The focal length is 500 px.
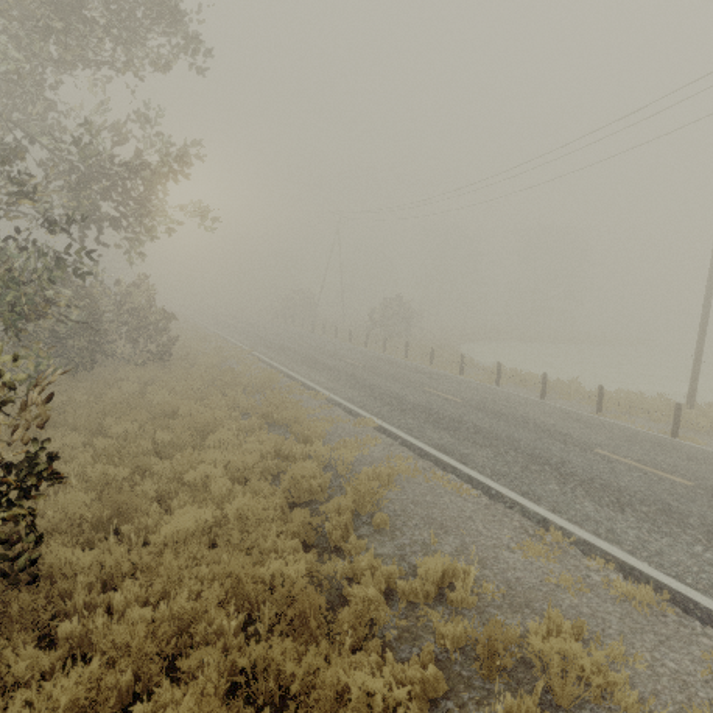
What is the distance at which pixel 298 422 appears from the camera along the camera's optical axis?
40.3 feet

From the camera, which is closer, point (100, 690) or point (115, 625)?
point (100, 690)

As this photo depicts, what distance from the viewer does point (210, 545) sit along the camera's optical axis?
732cm

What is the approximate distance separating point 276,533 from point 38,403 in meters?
4.04

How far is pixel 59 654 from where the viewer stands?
4.94 metres

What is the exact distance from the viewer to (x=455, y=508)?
28.0 feet

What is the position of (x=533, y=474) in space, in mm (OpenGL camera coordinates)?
(3530, -2336, -9771)

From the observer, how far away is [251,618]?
5.81 m

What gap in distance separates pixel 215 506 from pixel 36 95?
39.4 ft

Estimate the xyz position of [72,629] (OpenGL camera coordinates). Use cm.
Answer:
(-281, -272, -519)

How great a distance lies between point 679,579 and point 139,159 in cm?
1475

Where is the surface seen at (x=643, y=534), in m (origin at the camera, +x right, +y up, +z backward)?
(4.37, -2.70, -7.40)

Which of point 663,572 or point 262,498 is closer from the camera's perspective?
point 663,572

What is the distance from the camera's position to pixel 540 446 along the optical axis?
11537 millimetres

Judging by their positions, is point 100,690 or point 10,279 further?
point 10,279

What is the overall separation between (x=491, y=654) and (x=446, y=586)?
1455 mm

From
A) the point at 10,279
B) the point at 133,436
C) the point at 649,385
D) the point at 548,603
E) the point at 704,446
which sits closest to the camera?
the point at 548,603

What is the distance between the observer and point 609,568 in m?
6.73

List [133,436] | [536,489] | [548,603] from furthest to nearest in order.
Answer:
[133,436] > [536,489] > [548,603]

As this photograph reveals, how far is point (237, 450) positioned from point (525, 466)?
589cm

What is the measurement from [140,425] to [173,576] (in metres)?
6.70

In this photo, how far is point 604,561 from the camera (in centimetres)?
682
